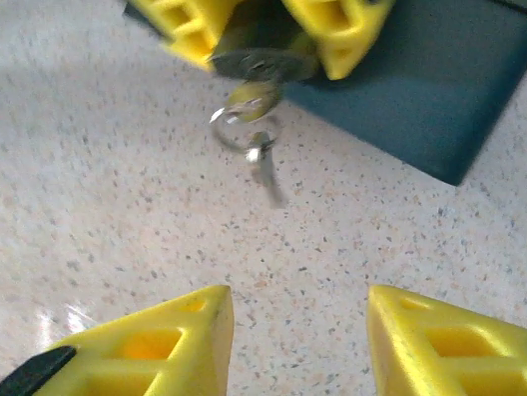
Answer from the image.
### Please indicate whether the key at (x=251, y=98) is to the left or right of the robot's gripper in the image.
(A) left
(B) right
A

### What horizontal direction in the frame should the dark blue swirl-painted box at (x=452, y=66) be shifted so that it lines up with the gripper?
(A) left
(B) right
A

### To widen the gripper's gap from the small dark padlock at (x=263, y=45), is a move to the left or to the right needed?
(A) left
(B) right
B

